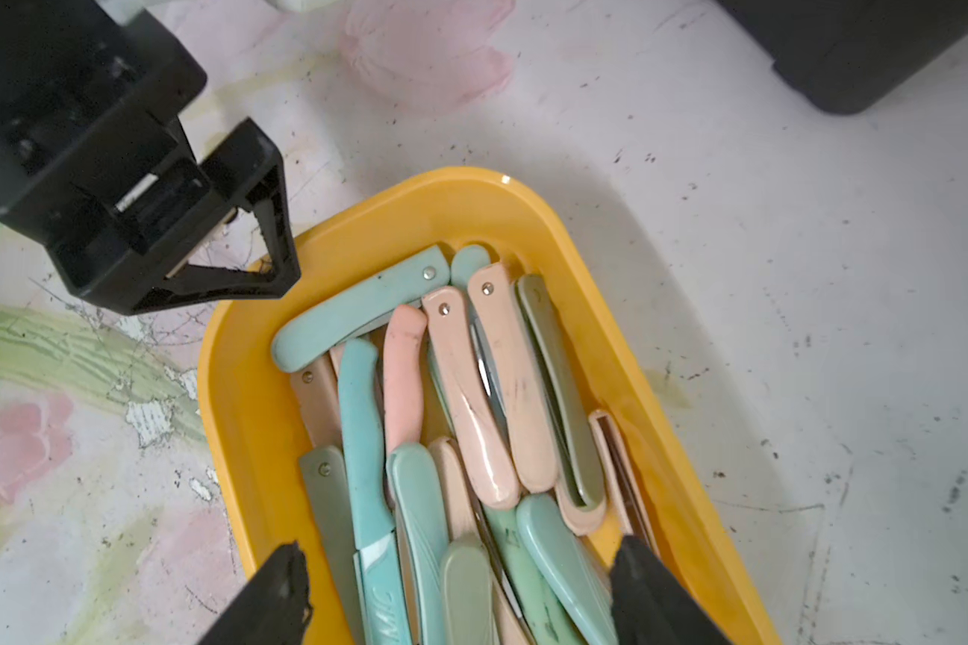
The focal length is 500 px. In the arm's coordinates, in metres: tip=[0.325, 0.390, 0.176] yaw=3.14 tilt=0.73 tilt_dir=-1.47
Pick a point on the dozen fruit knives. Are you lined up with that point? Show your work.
Dozen fruit knives: at (486, 406)
Spot straight below the gripper: (482, 492)
Error right in the picture ~ 0.003 m
Error up in the picture ~ 0.034 m
Picture right, in the arm's axes = (cos(yaw), sin(yaw)) = (cos(3.14), sin(3.14)) = (-1.000, 0.002)
Picture up, in the arm's axes = (-sin(yaw), cos(yaw)) = (-0.002, -1.000)
Move = error right * picture right + error up * picture up = 0.003 * (-1.000, 0.002) + 0.034 * (-0.002, -1.000) = (-0.003, -0.034) m
Target = tip + move = (0.325, 0.390) + (-0.003, -0.034) = (0.322, 0.356) m
Length of the move = sqrt((-0.003)**2 + (-0.034)**2) = 0.034 m
Lined up (within 0.02 m)? 0.034 >= 0.02, so no
